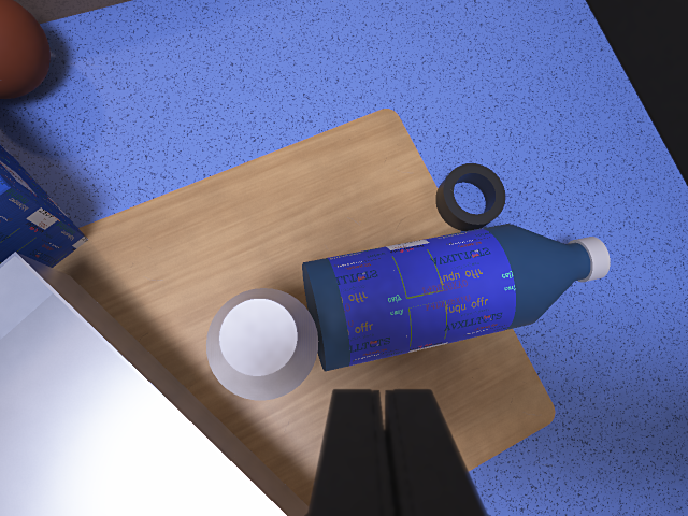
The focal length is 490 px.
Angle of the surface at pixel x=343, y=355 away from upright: 36°
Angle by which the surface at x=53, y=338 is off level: 0°
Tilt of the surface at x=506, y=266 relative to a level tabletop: 5°
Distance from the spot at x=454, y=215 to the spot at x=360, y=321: 4.8 inches
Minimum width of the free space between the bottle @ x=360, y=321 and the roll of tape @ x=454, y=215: 0.4 inches
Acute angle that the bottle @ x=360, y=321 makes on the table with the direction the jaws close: 13°
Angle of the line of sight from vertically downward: 15°
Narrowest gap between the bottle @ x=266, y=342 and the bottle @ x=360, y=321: 0.2 inches
